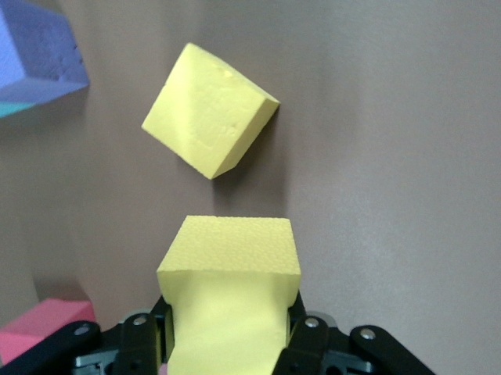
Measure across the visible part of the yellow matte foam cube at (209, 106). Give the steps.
Real size ≈ 6.5 cm
Edge pixels: (176, 153), (236, 70)
Size in the image = √((236 - 176)² + (153 - 70)²) = 102 px
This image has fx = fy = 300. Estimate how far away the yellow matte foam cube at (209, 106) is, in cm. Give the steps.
Depth = focal length × real size / size in the image = 300 × 6.5 / 102 = 19.1 cm
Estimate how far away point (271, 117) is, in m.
0.24
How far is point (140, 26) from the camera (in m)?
0.25
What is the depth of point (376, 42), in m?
0.21
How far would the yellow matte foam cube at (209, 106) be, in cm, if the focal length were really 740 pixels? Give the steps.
Depth = focal length × real size / size in the image = 740 × 6.5 / 102 = 47.2 cm
